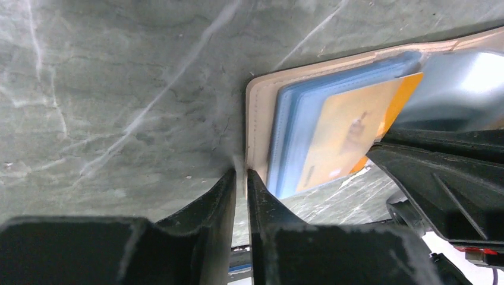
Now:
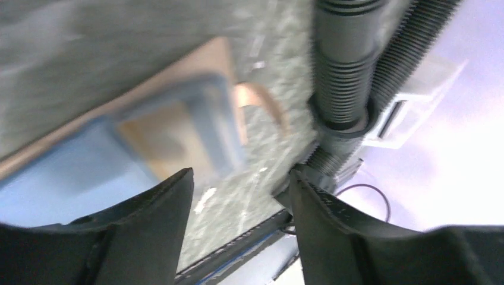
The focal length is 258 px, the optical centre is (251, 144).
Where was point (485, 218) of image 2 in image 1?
out of view
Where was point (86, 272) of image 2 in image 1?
on the gripper
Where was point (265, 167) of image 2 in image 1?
hidden
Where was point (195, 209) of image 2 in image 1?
[341, 183]
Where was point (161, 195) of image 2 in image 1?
on the gripper
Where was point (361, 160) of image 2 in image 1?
hidden
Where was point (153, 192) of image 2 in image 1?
on the gripper
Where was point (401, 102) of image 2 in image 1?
out of view
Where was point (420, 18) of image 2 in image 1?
out of view
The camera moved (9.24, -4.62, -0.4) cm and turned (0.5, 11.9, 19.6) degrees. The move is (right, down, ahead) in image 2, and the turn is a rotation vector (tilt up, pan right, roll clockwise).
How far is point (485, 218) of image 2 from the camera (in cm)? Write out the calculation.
In image 1: out of view, so can't triangulate
Estimated depth: about 60.6 cm
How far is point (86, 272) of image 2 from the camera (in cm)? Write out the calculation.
In image 1: it moves with the camera, so can't triangulate
Estimated depth: about 5.6 cm
